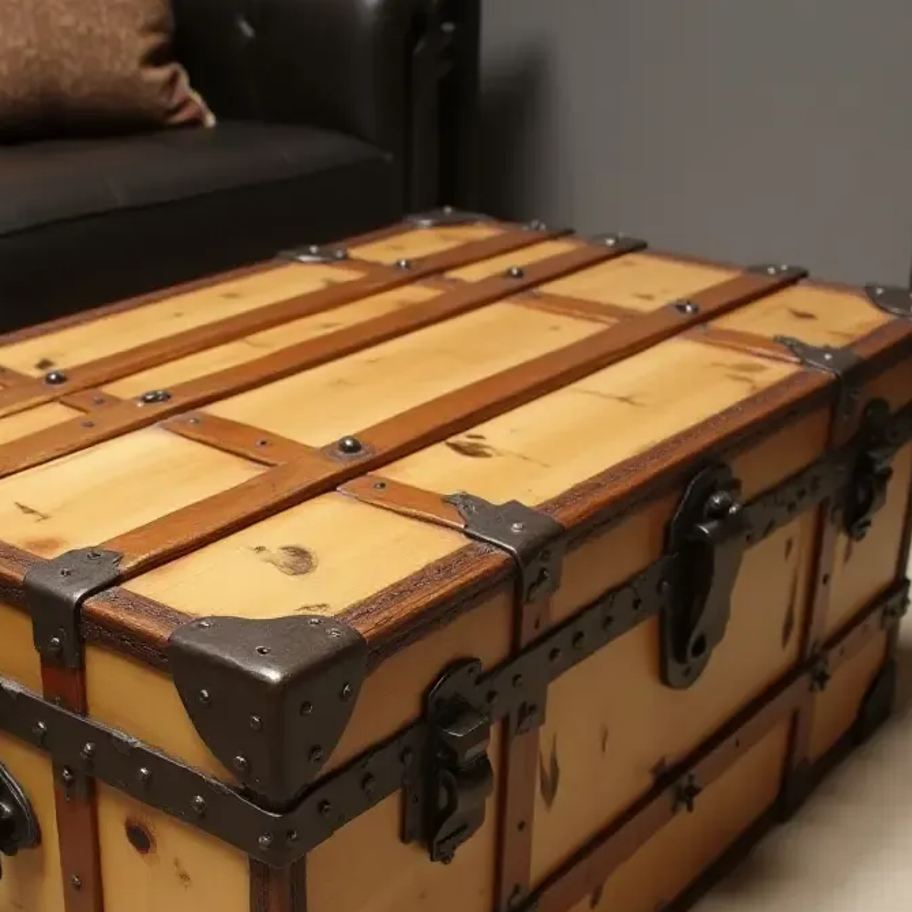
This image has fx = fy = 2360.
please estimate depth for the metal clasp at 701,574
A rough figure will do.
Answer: 1.7 meters
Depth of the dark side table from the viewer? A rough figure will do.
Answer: 3.0 meters
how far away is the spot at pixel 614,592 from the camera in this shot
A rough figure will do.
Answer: 1.6 meters
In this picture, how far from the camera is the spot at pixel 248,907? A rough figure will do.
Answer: 1.4 meters
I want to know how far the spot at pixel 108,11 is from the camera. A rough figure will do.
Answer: 2.6 meters
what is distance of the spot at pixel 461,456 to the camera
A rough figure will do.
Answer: 1.7 meters
